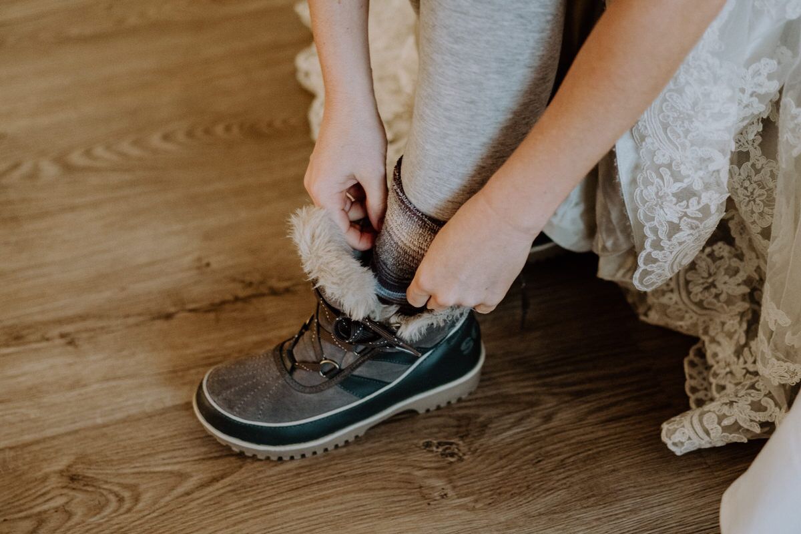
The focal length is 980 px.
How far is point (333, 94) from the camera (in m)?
0.872
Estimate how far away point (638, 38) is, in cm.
68.5
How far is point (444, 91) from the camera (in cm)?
77.2
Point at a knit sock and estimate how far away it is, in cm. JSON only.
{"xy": [401, 244], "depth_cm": 84.7}
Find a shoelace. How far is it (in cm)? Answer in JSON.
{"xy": [344, 338], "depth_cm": 88.4}
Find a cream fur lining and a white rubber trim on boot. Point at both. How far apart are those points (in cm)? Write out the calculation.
Cream fur lining: pixel (352, 276), depth ~ 84.1 cm
White rubber trim on boot: pixel (360, 426), depth ~ 92.8 cm
Difference in the image plane ~ 14.3 cm
Depth difference = 92.8 - 84.1 = 8.7 cm
Straight-line distance = sqrt(difference in the image plane**2 + depth difference**2) = sqrt(14.3**2 + 8.7**2) = 16.7 cm
